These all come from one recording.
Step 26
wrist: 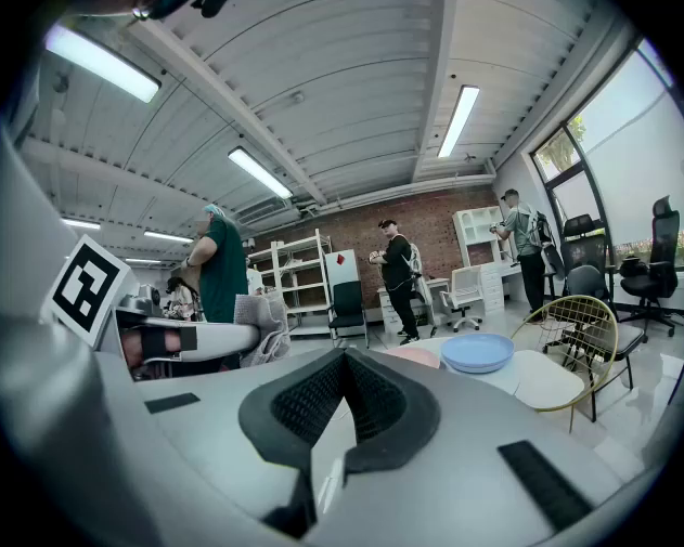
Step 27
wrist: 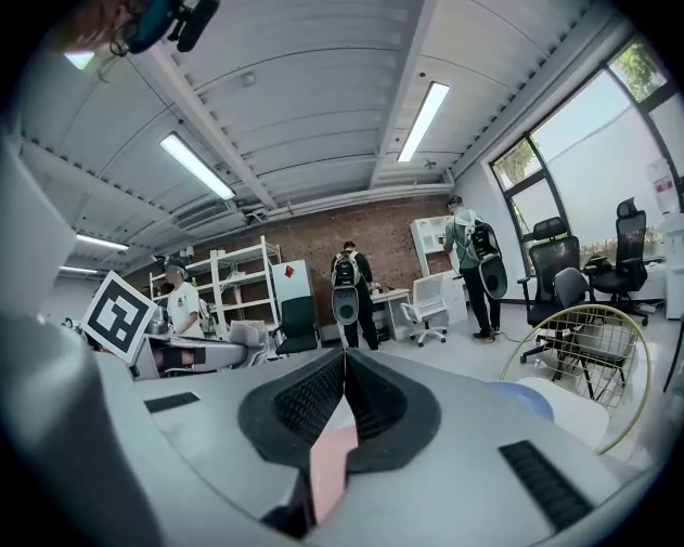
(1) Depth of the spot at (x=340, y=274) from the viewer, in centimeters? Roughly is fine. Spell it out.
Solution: two hundred three centimetres
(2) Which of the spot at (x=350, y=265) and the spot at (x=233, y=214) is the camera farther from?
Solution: the spot at (x=233, y=214)
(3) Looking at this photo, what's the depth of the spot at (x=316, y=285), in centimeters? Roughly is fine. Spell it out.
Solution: two hundred ninety-three centimetres
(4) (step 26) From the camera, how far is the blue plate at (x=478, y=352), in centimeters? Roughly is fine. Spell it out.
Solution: forty-two centimetres
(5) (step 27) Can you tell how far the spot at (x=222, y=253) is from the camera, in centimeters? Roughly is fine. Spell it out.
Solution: two hundred forty-one centimetres
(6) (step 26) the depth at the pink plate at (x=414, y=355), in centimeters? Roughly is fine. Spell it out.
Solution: fifty-three centimetres
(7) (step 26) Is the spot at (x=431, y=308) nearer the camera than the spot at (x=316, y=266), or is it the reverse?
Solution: the spot at (x=431, y=308)
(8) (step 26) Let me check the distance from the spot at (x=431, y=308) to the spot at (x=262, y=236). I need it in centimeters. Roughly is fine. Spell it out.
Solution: four hundred nine centimetres
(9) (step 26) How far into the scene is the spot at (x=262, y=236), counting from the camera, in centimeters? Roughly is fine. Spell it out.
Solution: three hundred ninety-two centimetres
